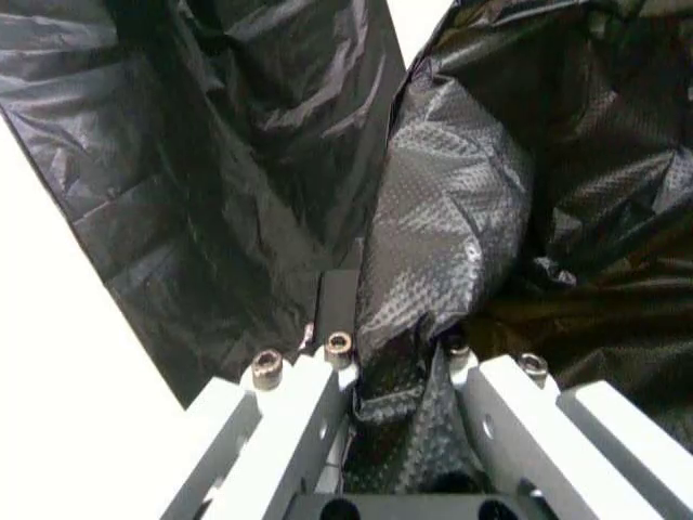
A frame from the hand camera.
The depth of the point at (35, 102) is 18.8 cm.
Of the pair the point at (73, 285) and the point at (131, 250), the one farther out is the point at (73, 285).
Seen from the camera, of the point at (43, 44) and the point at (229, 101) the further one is the point at (229, 101).
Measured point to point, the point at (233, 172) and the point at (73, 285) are 13.8 cm apart.
